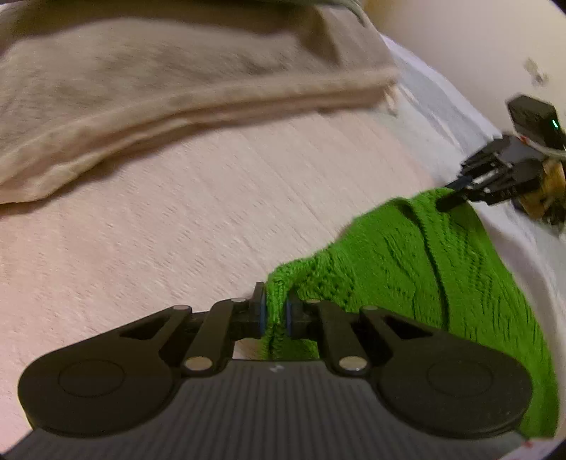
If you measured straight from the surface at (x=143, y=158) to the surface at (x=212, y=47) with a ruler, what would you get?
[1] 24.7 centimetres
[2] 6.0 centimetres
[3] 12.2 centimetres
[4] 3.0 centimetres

[3]

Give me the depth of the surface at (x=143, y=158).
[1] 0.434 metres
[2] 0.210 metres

[2]

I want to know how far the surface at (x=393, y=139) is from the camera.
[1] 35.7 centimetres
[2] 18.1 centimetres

[1]

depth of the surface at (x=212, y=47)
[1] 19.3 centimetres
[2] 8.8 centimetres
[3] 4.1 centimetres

[1]

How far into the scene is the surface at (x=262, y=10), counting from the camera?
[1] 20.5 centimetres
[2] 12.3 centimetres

[1]

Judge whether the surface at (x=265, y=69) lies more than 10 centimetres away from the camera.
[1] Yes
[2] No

[1]

